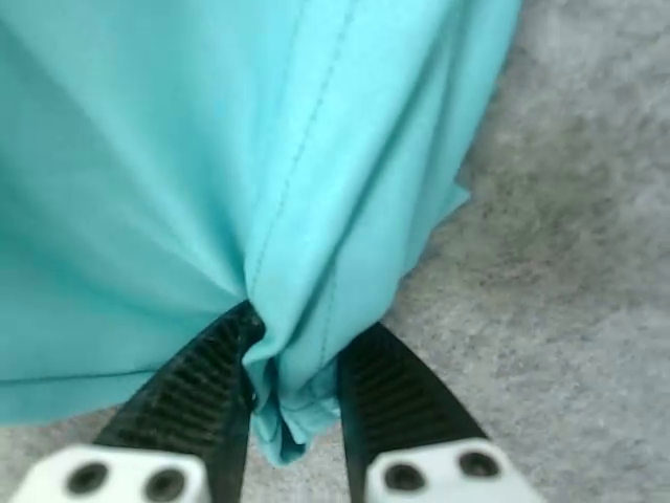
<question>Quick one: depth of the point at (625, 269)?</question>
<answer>10.2 centimeters</answer>
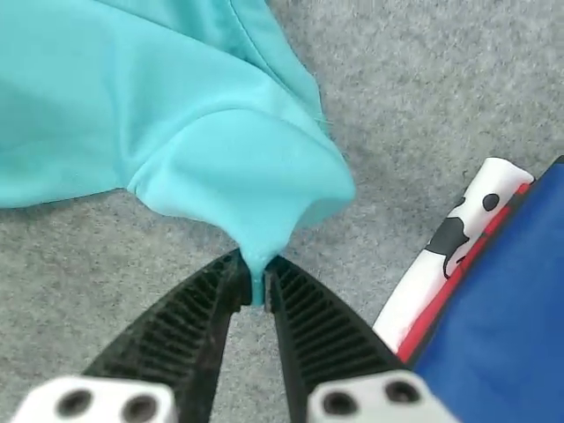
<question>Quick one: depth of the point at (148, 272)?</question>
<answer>22.2 centimeters</answer>
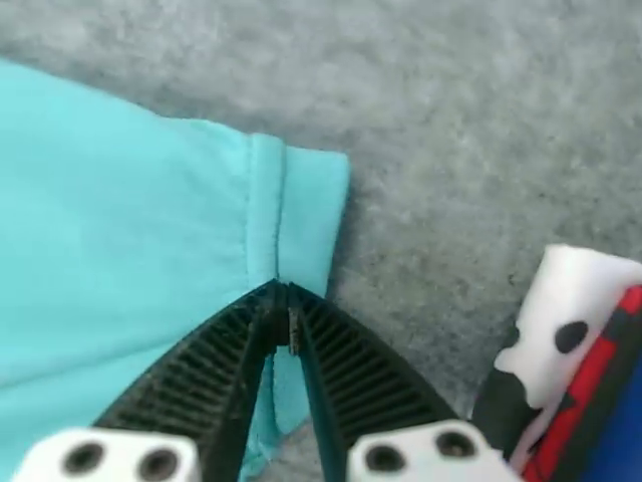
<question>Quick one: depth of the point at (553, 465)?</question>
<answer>11.2 centimeters</answer>
